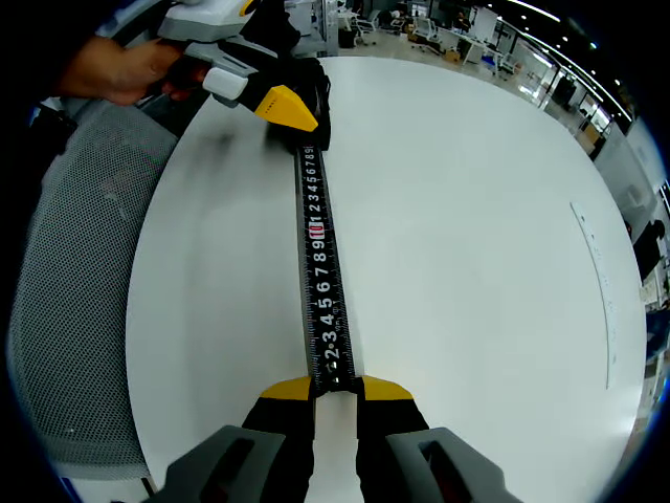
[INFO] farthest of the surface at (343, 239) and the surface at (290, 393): the surface at (343, 239)
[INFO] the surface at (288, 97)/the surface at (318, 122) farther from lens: the surface at (318, 122)
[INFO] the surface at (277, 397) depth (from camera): 8 cm
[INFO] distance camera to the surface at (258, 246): 15 cm
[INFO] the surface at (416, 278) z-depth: 14 cm
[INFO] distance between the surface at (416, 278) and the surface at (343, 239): 6 cm
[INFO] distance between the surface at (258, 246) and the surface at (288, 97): 12 cm
